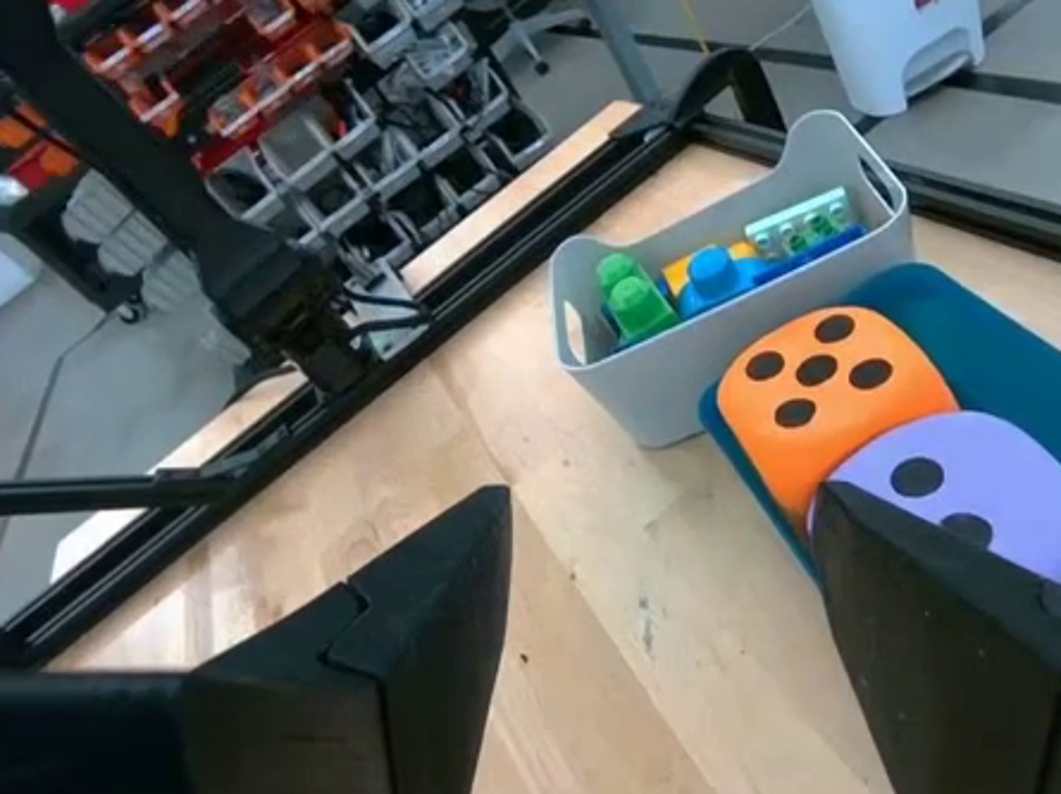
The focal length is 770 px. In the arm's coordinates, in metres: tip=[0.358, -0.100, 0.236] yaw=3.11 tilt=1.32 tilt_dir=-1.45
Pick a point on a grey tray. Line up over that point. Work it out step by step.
Grey tray: pixel (654, 377)
Spot straight below the gripper: below the picture
Offset right in the picture ≈ -0.061 m
Offset up in the picture ≈ 0.246 m
Picture right, in the arm's axes = (cos(yaw), sin(yaw)) = (cos(3.11), sin(3.11)) = (-1.000, 0.032)
Picture up, in the arm's axes = (-sin(yaw), cos(yaw)) = (-0.032, -1.000)
Move = offset right · picture right + offset up · picture up = -0.061 · (-1.000, 0.032) + 0.246 · (-0.032, -1.000) = (0.053, -0.248) m
Goal = tip + move = (0.358, -0.100) + (0.053, -0.248) = (0.411, -0.348) m
Length of the move = √(0.053² + (-0.248)²) = 0.254 m
Already lined up (within 0.02 m)? 0.254 ≥ 0.02, so no
